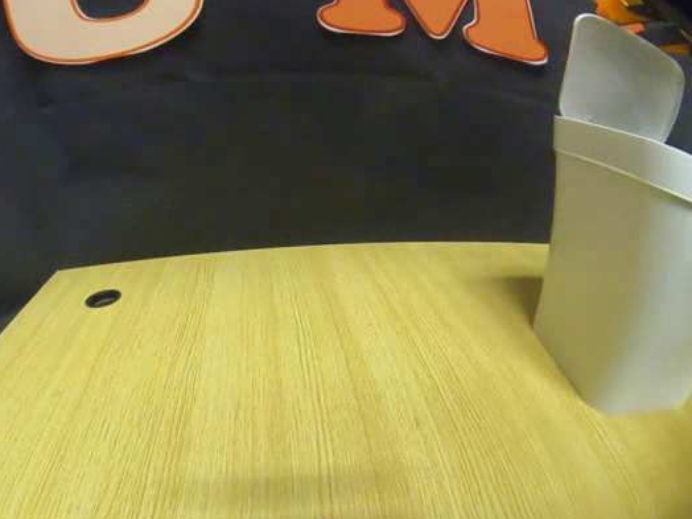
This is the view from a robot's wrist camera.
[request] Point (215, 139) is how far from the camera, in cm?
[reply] The depth is 51.1 centimetres.
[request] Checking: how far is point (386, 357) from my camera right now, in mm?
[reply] 360 millimetres from the camera.
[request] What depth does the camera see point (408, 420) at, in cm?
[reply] Somewhere near 28.3 centimetres.
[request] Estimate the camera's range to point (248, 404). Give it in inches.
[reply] It's roughly 11.4 inches from the lens.
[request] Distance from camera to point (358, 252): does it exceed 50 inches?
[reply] No.
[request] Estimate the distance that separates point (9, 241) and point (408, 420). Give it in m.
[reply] approx 0.605 metres
